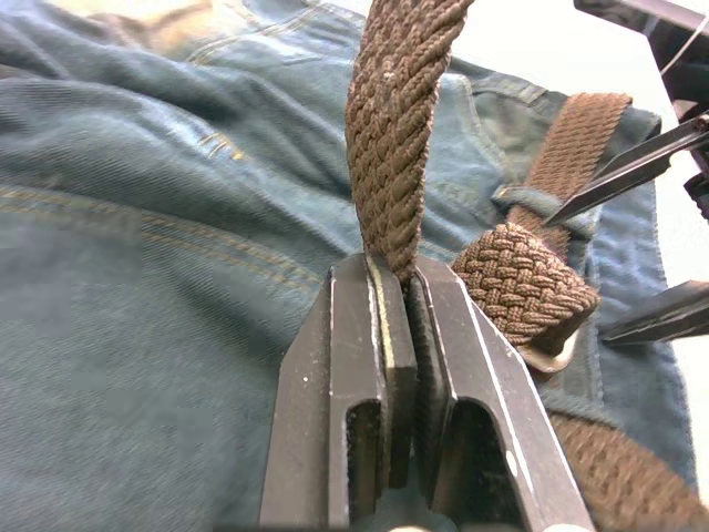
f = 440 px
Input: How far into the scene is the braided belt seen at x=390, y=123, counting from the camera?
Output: 74mm.
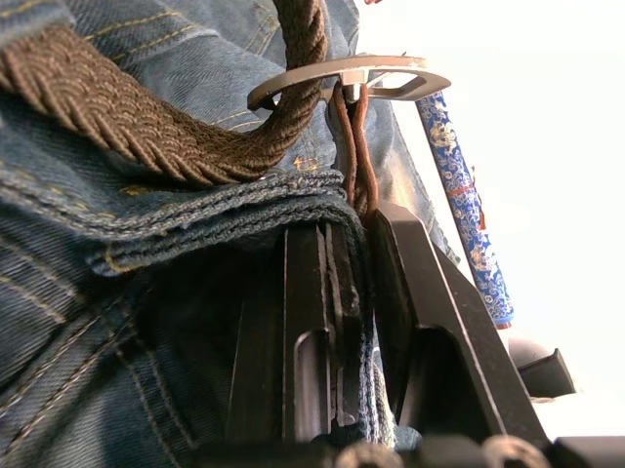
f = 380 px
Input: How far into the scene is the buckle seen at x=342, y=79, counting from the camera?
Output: 82mm.
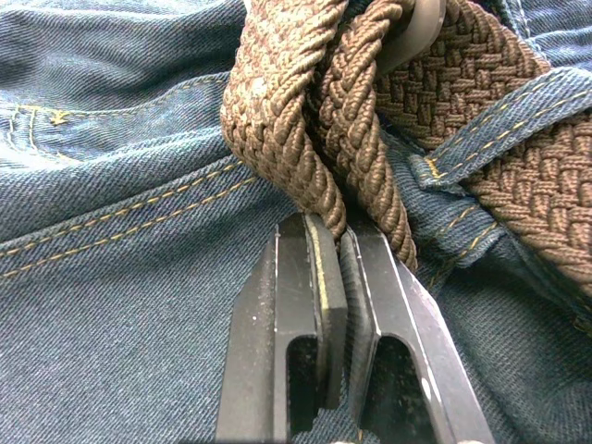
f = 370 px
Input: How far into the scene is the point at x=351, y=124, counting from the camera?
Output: 70mm.
